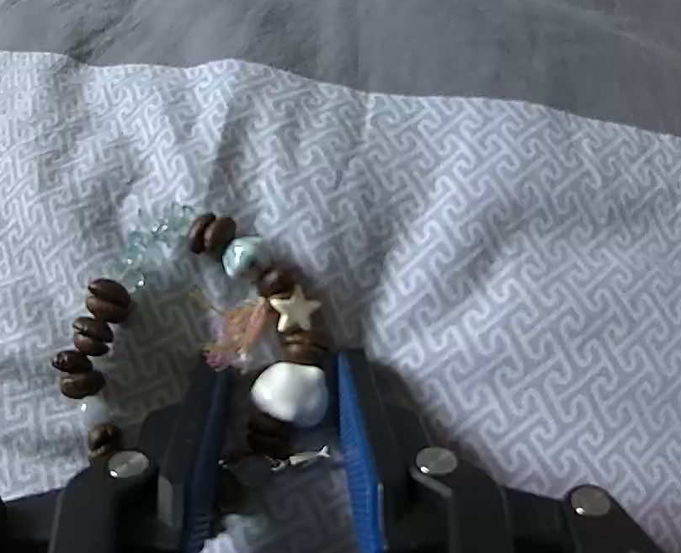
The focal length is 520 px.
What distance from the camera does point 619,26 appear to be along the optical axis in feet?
0.51

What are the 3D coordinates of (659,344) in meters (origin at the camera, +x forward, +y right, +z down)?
(0.105, 0.076, 0.017)

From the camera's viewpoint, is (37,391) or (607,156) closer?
(37,391)

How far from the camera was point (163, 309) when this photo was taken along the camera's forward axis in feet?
0.36

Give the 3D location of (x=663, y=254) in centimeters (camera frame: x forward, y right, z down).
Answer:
(11.5, 8.4, -0.4)

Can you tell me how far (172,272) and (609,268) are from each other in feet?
0.34

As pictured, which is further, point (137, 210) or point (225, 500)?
point (137, 210)

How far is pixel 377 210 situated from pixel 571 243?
49 mm

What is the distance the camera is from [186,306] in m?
0.11

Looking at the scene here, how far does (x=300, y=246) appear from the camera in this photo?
0.382 feet

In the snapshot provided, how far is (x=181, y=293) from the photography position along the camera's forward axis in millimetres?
112

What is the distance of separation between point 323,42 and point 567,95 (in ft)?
0.26

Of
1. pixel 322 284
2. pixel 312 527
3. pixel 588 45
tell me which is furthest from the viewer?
pixel 588 45

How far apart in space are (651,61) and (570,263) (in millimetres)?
95

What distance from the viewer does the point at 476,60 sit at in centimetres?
14.6

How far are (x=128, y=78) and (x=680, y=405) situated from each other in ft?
0.60

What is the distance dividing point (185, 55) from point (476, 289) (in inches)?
4.63

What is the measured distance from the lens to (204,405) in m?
0.09

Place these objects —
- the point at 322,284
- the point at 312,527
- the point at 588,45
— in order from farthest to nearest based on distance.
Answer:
the point at 588,45
the point at 322,284
the point at 312,527

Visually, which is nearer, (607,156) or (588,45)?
(607,156)

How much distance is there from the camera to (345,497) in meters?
0.09

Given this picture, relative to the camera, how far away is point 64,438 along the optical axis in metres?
0.10

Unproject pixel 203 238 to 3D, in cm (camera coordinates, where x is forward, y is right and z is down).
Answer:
(11.4, -3.1, -0.8)
